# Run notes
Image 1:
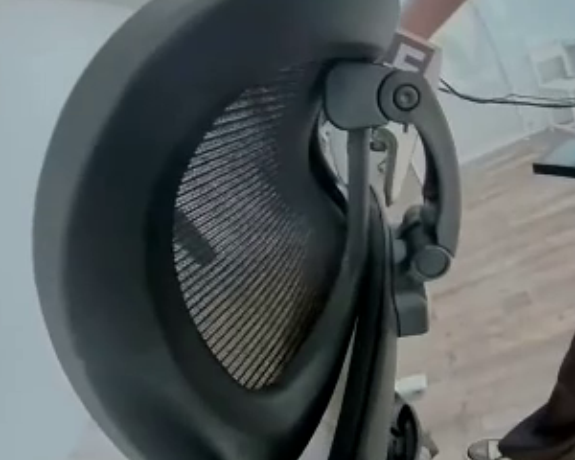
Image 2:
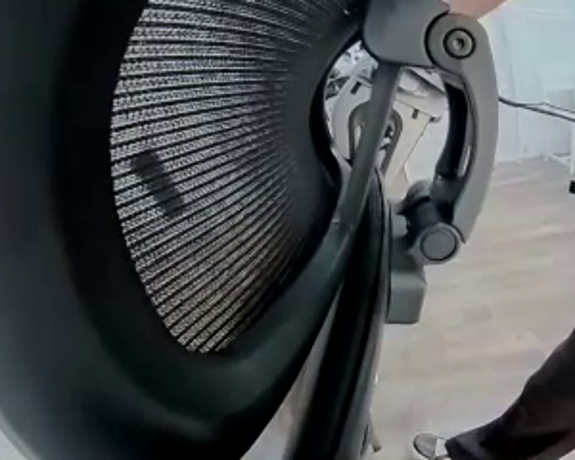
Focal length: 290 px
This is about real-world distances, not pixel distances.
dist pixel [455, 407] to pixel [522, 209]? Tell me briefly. Roughly 5.5 feet.
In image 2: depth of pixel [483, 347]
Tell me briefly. About 3.3 feet.
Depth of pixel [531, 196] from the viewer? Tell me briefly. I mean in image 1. About 5.6 feet.
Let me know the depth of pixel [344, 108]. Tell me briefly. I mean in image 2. It's roughly 1.1 feet from the lens.
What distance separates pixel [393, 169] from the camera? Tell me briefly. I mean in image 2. About 1.1 feet.
